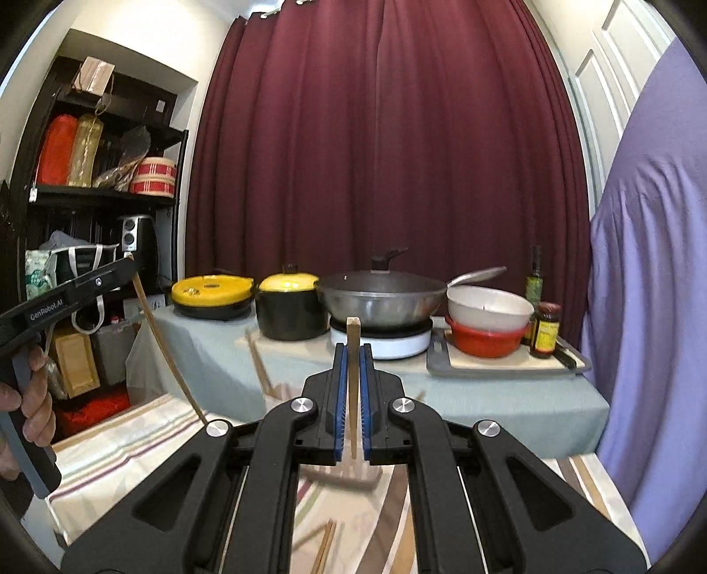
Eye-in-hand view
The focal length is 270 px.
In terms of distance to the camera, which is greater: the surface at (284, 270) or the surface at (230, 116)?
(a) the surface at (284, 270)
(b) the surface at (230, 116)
b
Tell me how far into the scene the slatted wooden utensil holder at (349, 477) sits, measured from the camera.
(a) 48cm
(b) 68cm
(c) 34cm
c
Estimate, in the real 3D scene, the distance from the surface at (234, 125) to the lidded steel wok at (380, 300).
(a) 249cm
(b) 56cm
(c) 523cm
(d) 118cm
d
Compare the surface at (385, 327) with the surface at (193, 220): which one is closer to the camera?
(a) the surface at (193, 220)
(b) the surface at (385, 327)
b
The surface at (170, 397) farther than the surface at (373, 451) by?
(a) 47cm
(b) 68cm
a
